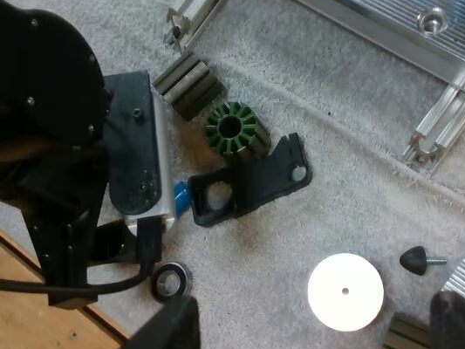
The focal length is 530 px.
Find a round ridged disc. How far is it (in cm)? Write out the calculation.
Pixel: (237, 135)
Edges: (217, 109), (254, 159)
Size in the image = √((254 - 217)² + (159 - 109)²) = 62 px
True size ≈ 4.5 cm
Depth = focal length × true size / size in the image = 530 × 4.5 / 62 = 38.5 cm
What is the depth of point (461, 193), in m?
0.371
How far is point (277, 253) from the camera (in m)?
0.390
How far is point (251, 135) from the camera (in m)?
0.384
